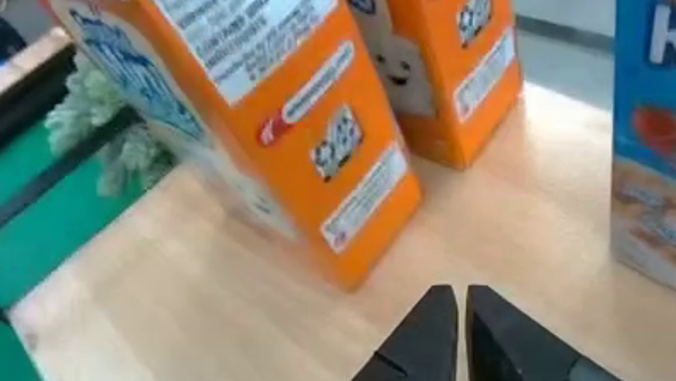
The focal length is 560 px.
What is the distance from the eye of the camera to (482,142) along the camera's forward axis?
19.6 cm

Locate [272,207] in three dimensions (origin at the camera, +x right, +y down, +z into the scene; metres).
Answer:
(-0.017, 0.005, 0.154)

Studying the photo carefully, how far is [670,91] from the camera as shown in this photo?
9.8 cm

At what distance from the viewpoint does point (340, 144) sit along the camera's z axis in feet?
0.494

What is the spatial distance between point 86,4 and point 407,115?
99 millimetres

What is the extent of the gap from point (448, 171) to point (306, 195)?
0.068 m

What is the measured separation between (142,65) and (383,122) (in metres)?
0.062

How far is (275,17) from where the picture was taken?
0.123 m

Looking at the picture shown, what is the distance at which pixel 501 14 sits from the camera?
0.176 m

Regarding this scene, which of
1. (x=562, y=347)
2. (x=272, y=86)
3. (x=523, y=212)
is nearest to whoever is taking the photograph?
(x=562, y=347)

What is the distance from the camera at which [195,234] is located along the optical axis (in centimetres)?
22.4

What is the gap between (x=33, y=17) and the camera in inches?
114.87

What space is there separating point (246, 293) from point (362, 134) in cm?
7.6

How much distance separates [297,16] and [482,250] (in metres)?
0.091

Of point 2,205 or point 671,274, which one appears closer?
point 671,274

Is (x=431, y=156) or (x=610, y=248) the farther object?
(x=431, y=156)

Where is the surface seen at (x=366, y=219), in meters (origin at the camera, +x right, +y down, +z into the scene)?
(0.009, 0.009, 0.170)

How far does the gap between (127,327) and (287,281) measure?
6.1 cm

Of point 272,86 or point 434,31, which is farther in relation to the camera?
point 434,31

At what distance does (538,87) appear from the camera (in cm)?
20.6

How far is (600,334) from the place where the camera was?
0.142m

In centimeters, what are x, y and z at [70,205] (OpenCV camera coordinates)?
(-23.2, 1.5, 52.9)

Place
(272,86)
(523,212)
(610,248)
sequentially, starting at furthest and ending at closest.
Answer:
(523,212) > (610,248) > (272,86)
